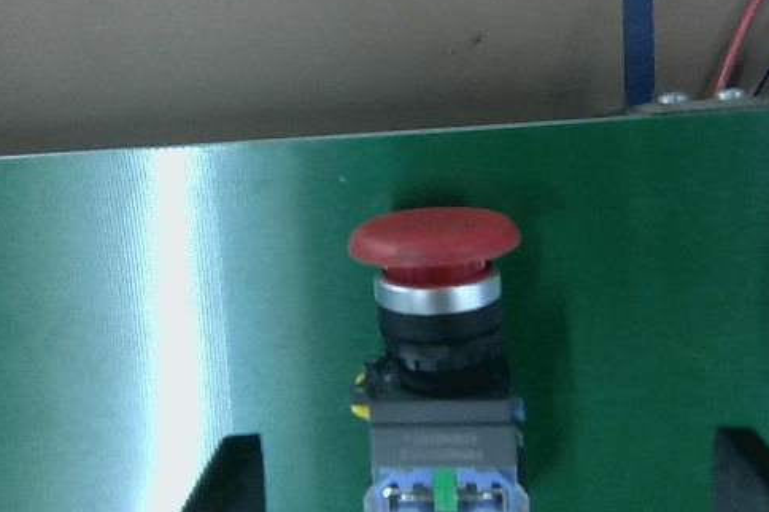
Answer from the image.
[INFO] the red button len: 40 millimeters
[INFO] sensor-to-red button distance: 170 millimeters
